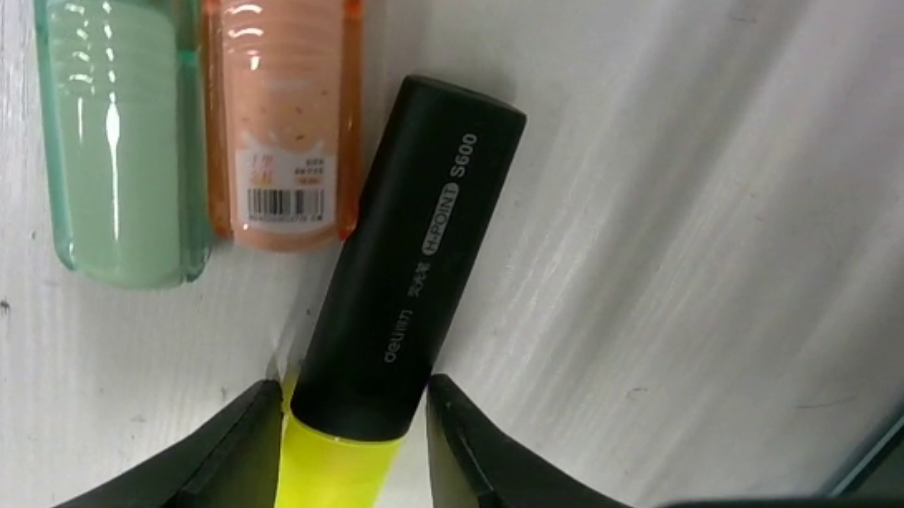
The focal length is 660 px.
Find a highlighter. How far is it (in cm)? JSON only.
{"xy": [448, 143], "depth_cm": 11.5}
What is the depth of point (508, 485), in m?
0.085
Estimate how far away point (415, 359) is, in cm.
13.5
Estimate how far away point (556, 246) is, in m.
0.141
